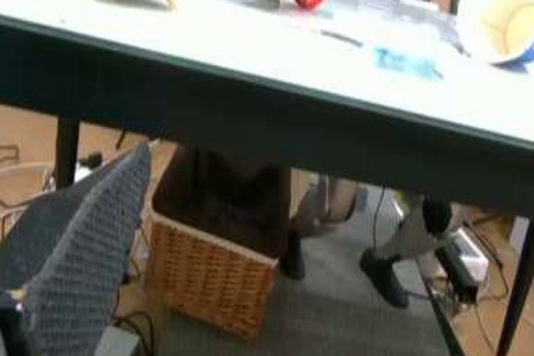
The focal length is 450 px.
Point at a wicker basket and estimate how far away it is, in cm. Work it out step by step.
Location: (209, 277)
Endpoints: (152, 256), (266, 300)
Size in the image = √((266 - 152)² + (300 - 256)²) = 122 px
Physical size ≈ 28.0 cm
Distance from the camera = focal length × physical size / size in the image = 450 × 28.0 / 122 = 103.3 cm
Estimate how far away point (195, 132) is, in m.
0.279
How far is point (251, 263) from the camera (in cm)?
103.8
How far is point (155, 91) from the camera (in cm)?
26.7
